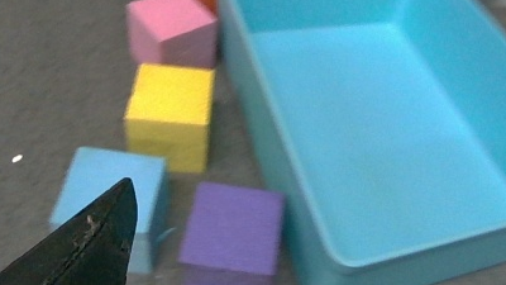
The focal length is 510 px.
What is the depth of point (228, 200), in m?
0.329
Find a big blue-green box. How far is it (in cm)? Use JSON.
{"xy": [414, 139], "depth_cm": 48.3}
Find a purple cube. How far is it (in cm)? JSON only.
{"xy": [229, 251], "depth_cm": 30.4}
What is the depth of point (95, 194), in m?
0.322
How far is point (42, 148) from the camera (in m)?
0.406
